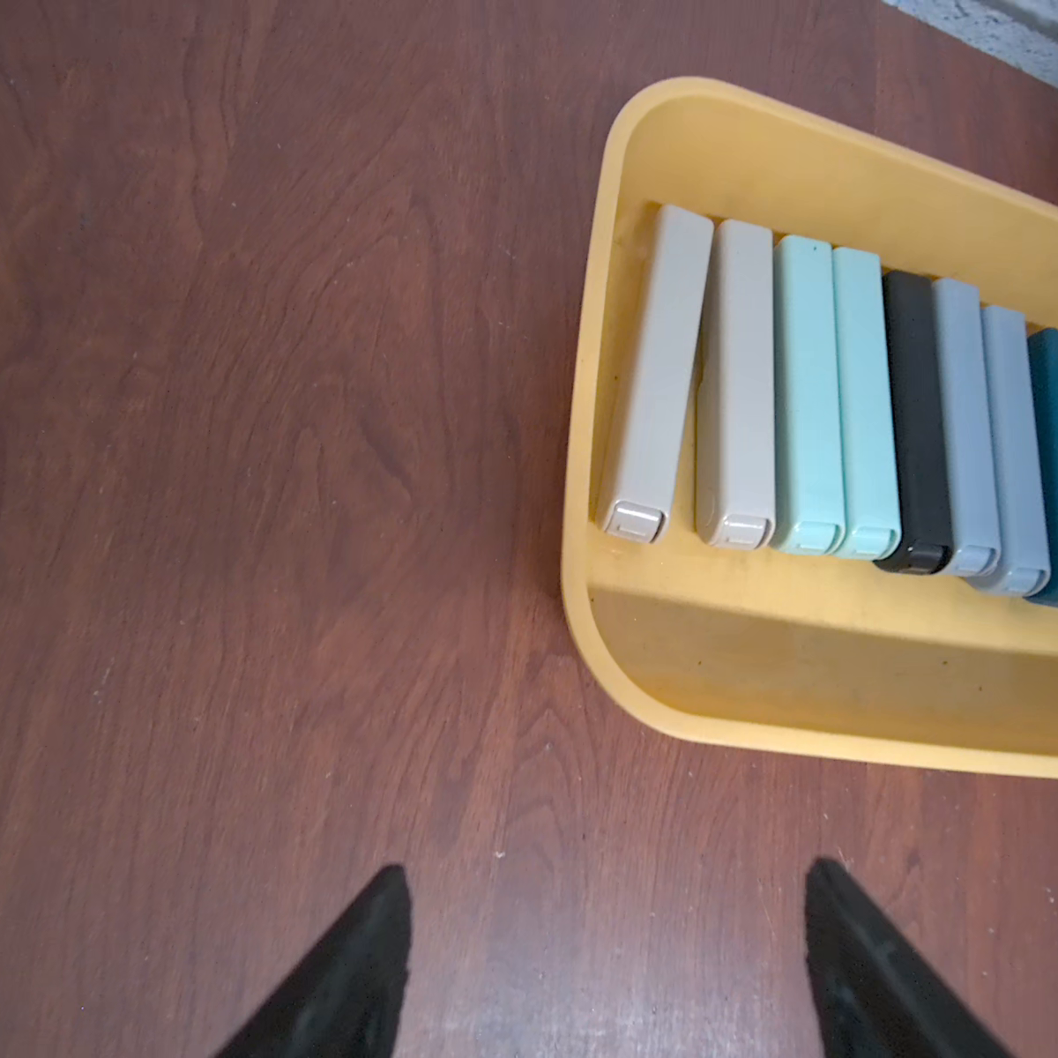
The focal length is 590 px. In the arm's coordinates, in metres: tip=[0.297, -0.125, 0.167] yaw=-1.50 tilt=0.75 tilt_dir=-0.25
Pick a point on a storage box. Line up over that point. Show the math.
Storage box: at (764, 648)
Spot straight below the gripper: (512, 757)
Error right in the picture ≈ 0.116 m
Error up in the picture ≈ 0.042 m
Picture right, in the arm's axes = (cos(yaw), sin(yaw)) = (cos(-1.50), sin(-1.50)) = (0.071, -0.997)
Picture up, in the arm's axes = (-sin(yaw), cos(yaw)) = (0.997, 0.071)
Move = error right × picture right + error up × picture up = 0.116 × (0.071, -0.997) + 0.042 × (0.997, 0.071) = (0.050, -0.113) m
New position = tip + move = (0.297, -0.125) + (0.050, -0.113) = (0.347, -0.238) m
Distance to move = √(0.050² + (-0.113)²) = 0.124 m
Lined up before moving (within 0.02 m)? 0.124 ≥ 0.02, so no
